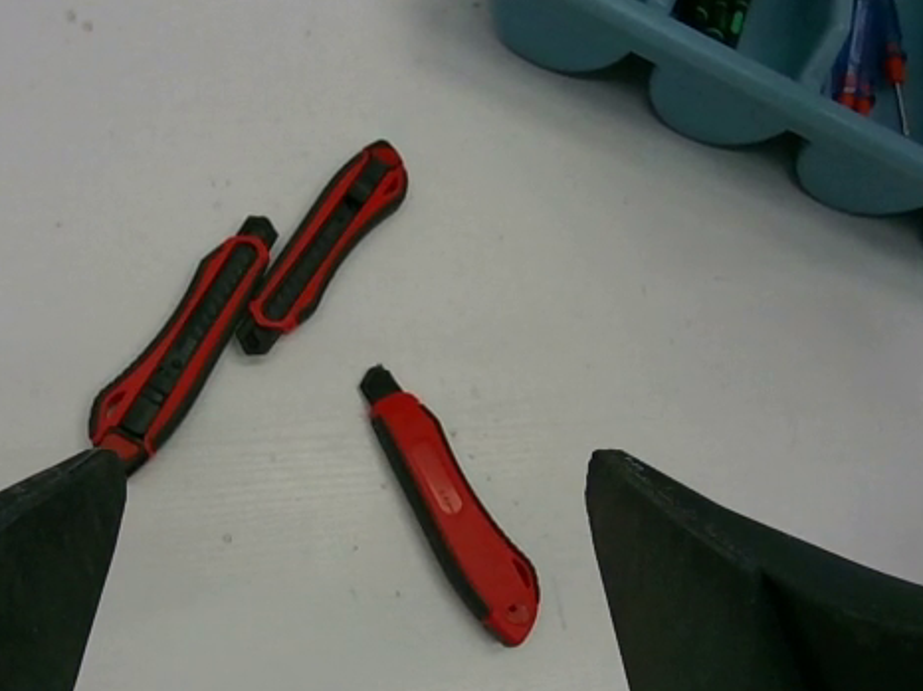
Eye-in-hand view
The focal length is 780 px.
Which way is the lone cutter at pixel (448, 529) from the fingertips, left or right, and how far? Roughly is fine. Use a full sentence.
The left/right gap between the gripper fingers and the lone cutter at pixel (448, 529) measures 4 centimetres right.
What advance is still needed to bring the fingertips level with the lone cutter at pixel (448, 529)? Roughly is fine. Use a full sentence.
Ignoring sideways offset, the lone cutter at pixel (448, 529) is ahead of the fingertips along the approach axis by 11 centimetres.
